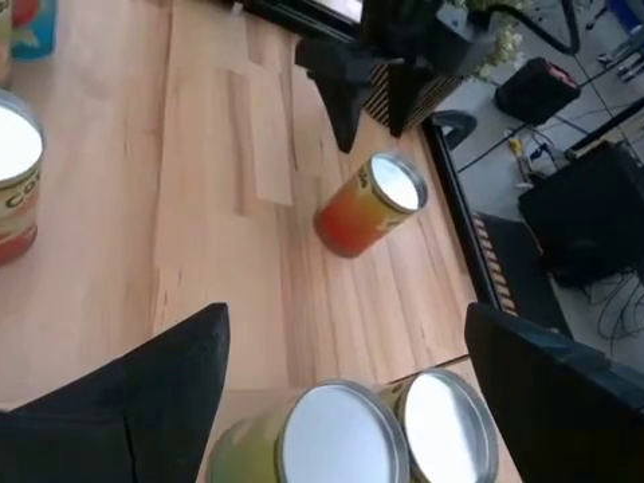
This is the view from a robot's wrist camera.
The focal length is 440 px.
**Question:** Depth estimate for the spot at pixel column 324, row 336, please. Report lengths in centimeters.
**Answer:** I'd say 39.3 centimeters.

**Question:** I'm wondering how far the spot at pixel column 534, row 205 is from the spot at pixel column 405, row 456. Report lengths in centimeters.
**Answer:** Looks like 266.8 centimeters.

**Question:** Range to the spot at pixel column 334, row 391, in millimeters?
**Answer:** Depth: 209 millimeters.

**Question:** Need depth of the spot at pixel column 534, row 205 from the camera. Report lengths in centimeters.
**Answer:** Somewhere near 256.8 centimeters.

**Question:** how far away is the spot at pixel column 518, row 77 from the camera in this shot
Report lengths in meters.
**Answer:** I'd say 3.158 meters.

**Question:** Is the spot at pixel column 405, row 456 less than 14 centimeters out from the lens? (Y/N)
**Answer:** N

